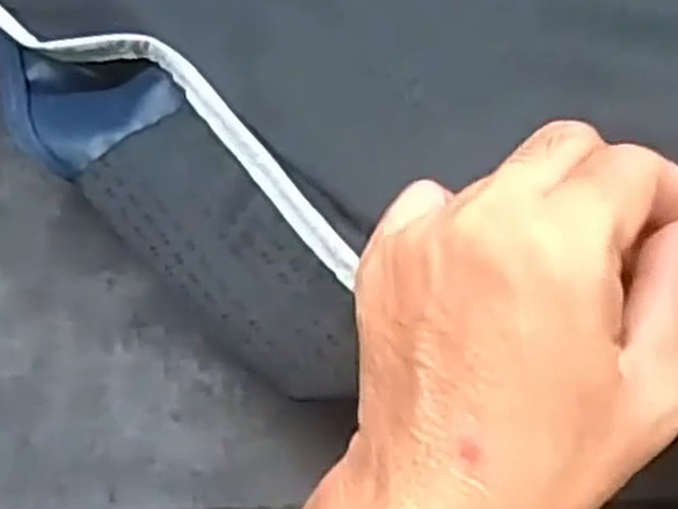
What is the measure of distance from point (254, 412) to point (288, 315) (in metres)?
0.094

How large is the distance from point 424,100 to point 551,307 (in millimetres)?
170

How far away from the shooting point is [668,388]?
263 millimetres

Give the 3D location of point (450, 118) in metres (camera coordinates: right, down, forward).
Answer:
(0.047, -0.057, 0.385)

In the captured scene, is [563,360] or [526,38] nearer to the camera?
[563,360]

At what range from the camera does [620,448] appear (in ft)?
0.823

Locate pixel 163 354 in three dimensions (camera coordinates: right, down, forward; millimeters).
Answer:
(-79, 44, 436)

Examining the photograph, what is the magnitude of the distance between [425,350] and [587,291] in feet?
0.156

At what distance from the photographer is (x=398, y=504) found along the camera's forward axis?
0.254 m

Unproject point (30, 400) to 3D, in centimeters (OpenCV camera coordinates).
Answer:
(-13.6, 6.3, 43.0)

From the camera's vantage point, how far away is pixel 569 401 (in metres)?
0.243

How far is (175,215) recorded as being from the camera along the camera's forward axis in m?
0.366

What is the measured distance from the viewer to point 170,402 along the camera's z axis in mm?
429

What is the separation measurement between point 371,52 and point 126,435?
200mm

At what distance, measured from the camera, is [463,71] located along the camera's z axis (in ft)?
1.284

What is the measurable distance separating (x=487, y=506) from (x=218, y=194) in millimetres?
167

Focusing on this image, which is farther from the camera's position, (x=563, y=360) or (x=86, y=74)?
(x=86, y=74)

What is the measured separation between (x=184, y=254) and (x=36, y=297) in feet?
0.392

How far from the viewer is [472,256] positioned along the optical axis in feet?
0.835

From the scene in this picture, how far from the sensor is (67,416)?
0.427 m
